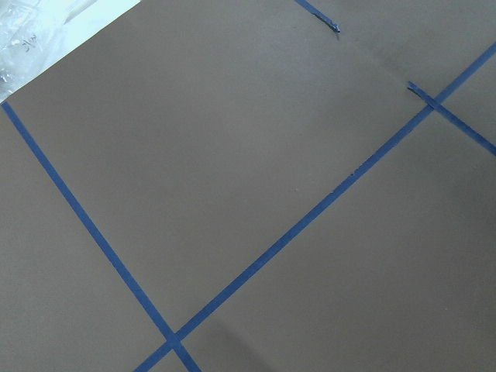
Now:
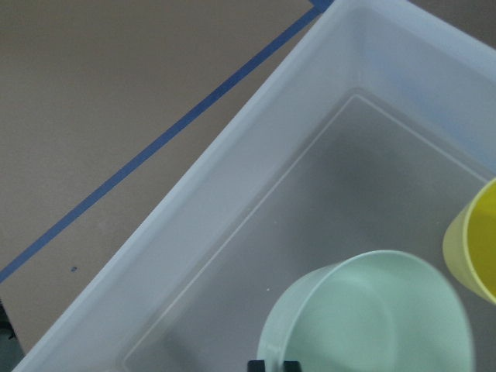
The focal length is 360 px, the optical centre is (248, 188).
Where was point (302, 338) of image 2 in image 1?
out of view
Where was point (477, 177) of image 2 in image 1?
out of view
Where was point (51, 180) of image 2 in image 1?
out of view
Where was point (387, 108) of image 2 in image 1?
out of view
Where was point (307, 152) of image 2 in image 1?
out of view
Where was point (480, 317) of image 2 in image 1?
out of view
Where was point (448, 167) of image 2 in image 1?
out of view
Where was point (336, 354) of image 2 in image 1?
out of view
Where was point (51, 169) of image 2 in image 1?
out of view
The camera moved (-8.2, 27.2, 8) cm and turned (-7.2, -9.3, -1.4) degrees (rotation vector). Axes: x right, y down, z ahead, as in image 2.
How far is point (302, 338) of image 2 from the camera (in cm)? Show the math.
Same point in image 1: out of view, so can't triangulate
Estimated depth ≈ 21.7 cm
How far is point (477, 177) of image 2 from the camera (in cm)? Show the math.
Same point in image 1: out of view, so can't triangulate
Estimated depth ≈ 25.7 cm
